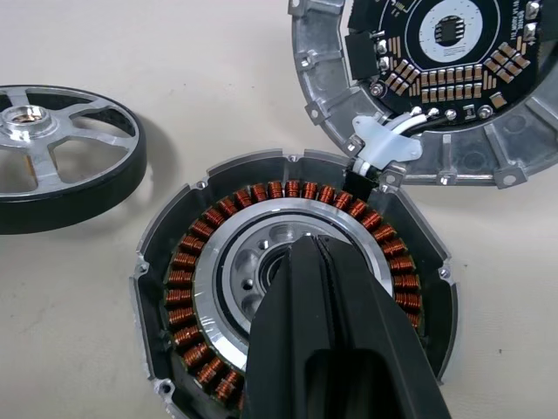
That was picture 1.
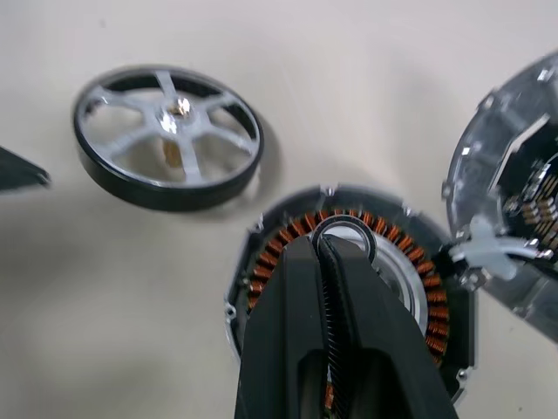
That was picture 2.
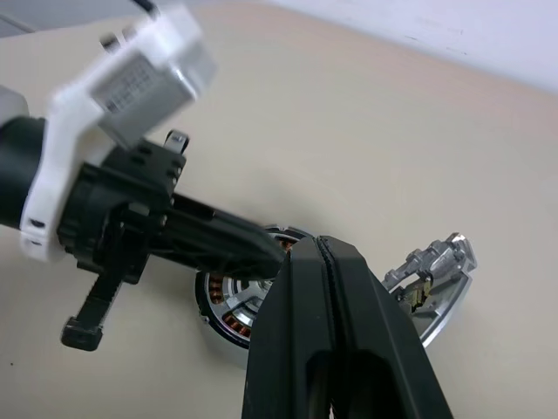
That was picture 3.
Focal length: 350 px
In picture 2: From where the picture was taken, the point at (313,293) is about 7 centimetres away.
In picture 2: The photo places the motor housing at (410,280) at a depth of 13 centimetres.
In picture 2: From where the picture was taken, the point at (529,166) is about 11 centimetres away.
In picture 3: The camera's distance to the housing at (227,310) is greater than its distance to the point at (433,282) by 4 centimetres.
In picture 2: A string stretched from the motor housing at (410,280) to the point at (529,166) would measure 6 centimetres.
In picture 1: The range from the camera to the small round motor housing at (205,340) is 10 centimetres.
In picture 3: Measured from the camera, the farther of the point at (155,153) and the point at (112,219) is the point at (155,153).
